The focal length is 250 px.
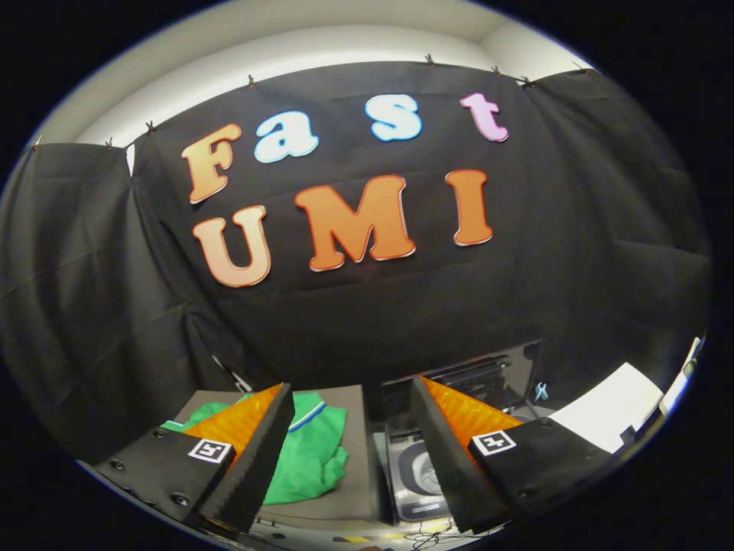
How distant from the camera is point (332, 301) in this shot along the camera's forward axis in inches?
33.89

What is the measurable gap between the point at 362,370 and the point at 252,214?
31.22 inches

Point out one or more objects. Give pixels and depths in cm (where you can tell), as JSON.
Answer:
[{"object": "grey desk", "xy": [355, 451], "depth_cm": 27.0}, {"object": "green garment", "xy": [313, 459], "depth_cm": 24.5}, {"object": "black cloth wall", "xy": [389, 306], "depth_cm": 88.1}, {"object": "washing machine", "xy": [418, 474]}]

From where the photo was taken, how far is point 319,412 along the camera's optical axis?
37.2 centimetres

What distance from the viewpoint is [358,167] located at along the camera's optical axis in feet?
2.46

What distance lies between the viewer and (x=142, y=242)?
662 millimetres

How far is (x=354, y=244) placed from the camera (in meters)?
0.81

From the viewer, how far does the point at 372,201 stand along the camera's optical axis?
784 mm

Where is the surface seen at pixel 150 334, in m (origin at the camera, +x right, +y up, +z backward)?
(-0.800, -0.253, -0.616)

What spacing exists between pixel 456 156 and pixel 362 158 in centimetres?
35.5

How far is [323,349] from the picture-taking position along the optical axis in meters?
0.91

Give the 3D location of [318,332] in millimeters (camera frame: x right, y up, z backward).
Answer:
(-179, -244, -887)

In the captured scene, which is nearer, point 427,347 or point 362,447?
point 362,447

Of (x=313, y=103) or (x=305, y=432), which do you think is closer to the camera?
(x=305, y=432)

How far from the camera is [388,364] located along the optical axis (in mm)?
933

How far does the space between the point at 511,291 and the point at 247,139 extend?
1.22 meters

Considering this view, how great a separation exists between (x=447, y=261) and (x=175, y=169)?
3.747 ft
